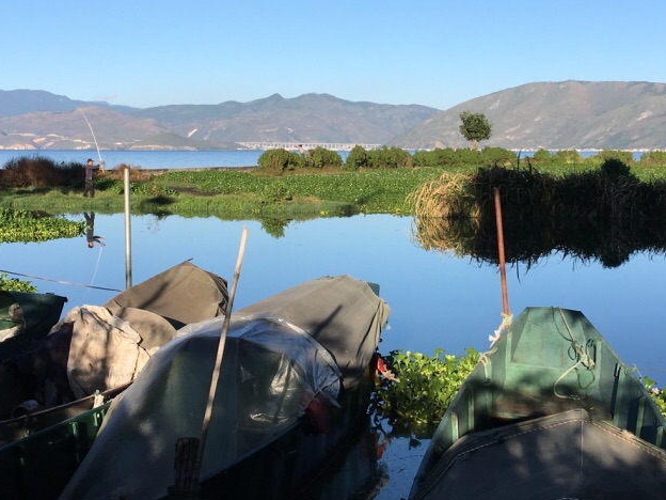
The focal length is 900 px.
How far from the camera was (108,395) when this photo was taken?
10.5 metres

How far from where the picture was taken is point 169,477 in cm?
813

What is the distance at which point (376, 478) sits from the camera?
10790 millimetres

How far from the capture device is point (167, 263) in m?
25.9

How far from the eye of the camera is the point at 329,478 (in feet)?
35.1

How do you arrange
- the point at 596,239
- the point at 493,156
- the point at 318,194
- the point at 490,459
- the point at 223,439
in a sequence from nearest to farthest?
the point at 490,459 < the point at 223,439 < the point at 596,239 < the point at 318,194 < the point at 493,156

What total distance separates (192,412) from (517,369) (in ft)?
10.9

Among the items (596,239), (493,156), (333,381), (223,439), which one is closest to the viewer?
(223,439)

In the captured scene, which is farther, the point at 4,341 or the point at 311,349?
the point at 4,341

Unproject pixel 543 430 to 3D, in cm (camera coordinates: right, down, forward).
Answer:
(150, 127, 640)

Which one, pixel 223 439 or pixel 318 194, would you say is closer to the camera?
pixel 223 439

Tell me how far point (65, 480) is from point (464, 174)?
98.3ft

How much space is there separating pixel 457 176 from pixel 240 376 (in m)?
28.7

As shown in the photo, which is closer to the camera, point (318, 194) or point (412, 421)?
point (412, 421)

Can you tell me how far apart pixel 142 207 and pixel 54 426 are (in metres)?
33.1

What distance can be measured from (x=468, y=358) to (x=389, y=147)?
54.8m

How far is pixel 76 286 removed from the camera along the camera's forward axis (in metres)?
22.0

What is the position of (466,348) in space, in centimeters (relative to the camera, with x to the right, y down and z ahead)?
(218, 159, 1463)

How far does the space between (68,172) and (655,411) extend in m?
49.2

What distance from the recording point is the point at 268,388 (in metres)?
9.35

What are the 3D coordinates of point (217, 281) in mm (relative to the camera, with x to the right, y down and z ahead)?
(-1899, 512, 14982)

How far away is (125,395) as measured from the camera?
8.71 metres

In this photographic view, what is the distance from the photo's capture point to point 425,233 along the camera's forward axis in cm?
3278
